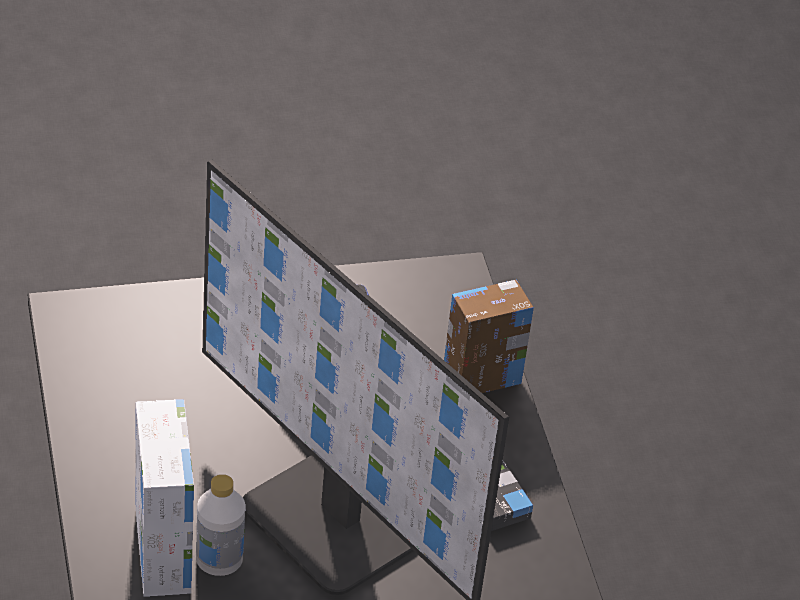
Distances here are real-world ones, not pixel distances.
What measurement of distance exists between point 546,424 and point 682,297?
0.473 m

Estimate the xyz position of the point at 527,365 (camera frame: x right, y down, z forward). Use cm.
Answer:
(24.8, 12.8, 462.4)

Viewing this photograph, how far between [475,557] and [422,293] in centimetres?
71.9

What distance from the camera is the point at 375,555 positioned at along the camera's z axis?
10.737 feet

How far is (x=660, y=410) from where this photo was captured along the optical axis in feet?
14.975

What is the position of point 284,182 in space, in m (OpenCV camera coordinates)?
(-0.241, -0.245, 4.957)

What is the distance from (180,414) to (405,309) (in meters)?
0.595

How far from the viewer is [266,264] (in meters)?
3.138

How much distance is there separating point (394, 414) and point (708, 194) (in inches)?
83.77

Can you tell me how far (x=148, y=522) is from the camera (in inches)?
121.94

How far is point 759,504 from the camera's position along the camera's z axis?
4409 mm

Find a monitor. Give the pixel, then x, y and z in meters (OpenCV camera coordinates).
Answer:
[346,408], at (-0.071, 0.143, 3.136)

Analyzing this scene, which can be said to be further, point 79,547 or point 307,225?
point 307,225

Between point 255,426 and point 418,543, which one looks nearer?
point 418,543

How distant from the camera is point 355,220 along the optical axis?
16.040ft

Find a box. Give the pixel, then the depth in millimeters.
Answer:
(489, 335), 3440 millimeters

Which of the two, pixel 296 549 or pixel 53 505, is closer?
pixel 296 549

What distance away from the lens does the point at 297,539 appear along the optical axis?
3283 mm

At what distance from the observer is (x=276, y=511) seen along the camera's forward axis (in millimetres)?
3316
